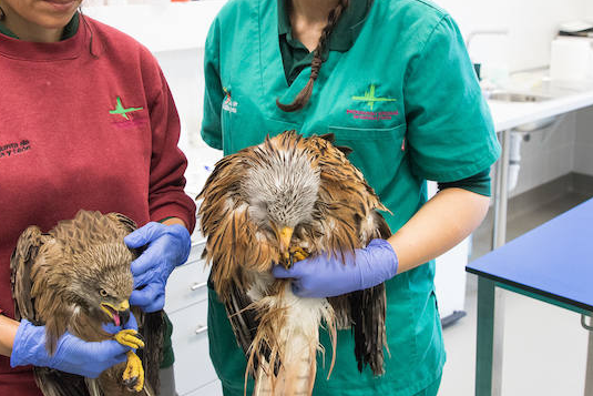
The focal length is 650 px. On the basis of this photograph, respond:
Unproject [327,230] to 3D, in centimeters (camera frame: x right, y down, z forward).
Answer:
(5, 6, 115)

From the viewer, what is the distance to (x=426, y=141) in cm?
132

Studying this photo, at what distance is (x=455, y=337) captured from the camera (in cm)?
357

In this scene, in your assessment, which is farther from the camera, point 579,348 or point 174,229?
point 579,348

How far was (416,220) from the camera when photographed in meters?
1.33

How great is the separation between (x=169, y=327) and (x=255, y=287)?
0.40 meters

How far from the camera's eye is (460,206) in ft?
4.44

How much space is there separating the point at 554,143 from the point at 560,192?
1.62 feet

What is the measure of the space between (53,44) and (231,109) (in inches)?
15.2

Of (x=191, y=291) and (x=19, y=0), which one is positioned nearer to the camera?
(x=19, y=0)

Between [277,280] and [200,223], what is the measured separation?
0.57 feet

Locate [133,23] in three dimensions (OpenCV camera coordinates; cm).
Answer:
(-67, -71, 261)

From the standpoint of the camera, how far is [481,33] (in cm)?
411

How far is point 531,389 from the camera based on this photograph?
3218mm

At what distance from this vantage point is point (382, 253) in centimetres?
122

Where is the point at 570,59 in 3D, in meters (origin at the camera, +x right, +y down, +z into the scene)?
(1.93, -0.98, 4.50)

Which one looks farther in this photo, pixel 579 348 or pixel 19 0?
pixel 579 348

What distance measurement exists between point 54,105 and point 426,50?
0.73m

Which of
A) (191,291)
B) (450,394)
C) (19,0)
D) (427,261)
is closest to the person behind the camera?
(19,0)

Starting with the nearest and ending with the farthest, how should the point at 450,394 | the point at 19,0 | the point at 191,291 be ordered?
the point at 19,0 < the point at 191,291 < the point at 450,394

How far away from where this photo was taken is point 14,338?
1131mm

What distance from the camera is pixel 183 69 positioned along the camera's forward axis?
10.1 ft

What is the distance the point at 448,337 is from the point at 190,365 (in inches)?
66.9
